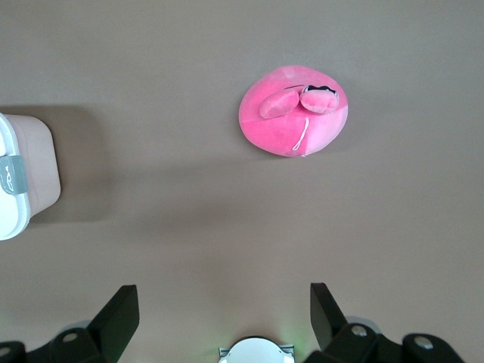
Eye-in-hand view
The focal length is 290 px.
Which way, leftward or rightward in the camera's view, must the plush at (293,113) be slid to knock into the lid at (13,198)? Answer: leftward
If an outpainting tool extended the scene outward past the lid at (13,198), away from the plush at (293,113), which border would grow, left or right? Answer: left
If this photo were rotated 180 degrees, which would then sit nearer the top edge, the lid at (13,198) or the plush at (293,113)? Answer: the lid
